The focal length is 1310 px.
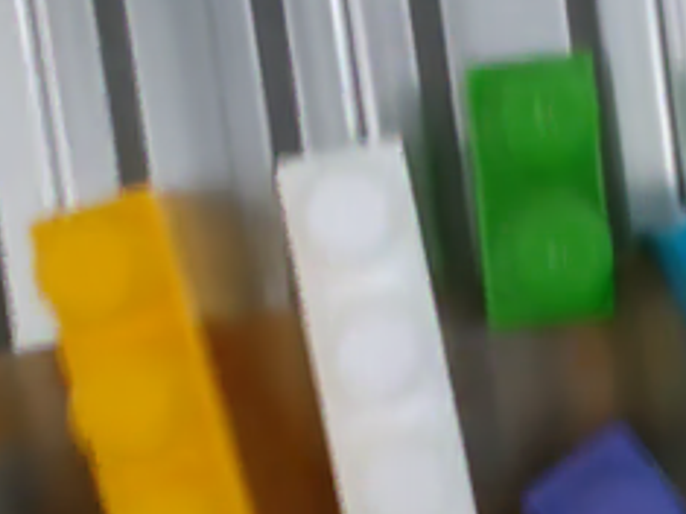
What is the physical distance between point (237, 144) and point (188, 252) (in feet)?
0.10

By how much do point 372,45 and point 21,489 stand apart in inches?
5.71

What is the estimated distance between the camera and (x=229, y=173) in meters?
0.34

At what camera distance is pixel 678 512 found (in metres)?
0.31

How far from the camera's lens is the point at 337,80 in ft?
1.12

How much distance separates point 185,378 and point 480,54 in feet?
0.37

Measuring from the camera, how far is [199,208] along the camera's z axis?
34.1cm

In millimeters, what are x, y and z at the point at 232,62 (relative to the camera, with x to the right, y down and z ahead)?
(-28, -50, 341)

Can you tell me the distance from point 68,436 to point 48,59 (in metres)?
0.10

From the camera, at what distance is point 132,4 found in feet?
1.12

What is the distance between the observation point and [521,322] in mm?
316

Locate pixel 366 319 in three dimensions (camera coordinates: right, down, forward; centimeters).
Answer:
(0.5, 1.4, 30.2)

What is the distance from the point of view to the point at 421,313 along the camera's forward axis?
30.6 centimetres

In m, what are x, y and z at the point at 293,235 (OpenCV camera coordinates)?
(-0.012, -0.005, 0.310)

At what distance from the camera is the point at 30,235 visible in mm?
313

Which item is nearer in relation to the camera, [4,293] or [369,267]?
[369,267]

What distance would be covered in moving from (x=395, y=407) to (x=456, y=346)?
0.04m

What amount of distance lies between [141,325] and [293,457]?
5.5 cm

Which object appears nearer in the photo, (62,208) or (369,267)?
(369,267)

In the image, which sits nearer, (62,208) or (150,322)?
(150,322)

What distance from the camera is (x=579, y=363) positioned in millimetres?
335
